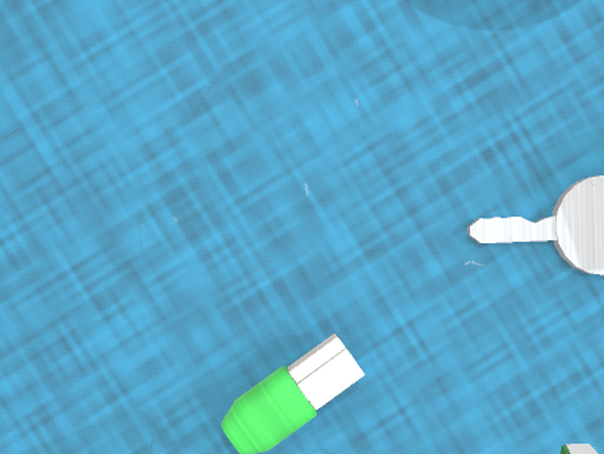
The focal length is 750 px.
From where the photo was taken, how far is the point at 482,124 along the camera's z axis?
0.20 meters

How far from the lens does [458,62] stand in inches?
7.78

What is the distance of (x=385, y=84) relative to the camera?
19.6 centimetres

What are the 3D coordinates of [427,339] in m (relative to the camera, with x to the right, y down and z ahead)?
(0.033, 0.029, 0.196)

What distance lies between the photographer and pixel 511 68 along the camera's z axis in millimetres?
199

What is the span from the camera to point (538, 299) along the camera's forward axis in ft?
0.65

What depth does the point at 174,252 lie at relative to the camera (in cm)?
19.1

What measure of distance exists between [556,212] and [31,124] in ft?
0.45

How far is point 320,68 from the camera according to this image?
0.20 meters

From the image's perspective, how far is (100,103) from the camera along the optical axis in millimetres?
190

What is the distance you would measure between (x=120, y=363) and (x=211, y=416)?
0.089ft

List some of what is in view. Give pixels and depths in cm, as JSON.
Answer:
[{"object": "key", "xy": [584, 226], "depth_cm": 19.7}, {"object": "plug", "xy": [289, 397], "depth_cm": 18.1}]

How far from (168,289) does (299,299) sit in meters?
0.03

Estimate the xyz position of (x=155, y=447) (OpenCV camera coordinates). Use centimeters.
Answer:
(-3.8, 5.7, 19.0)
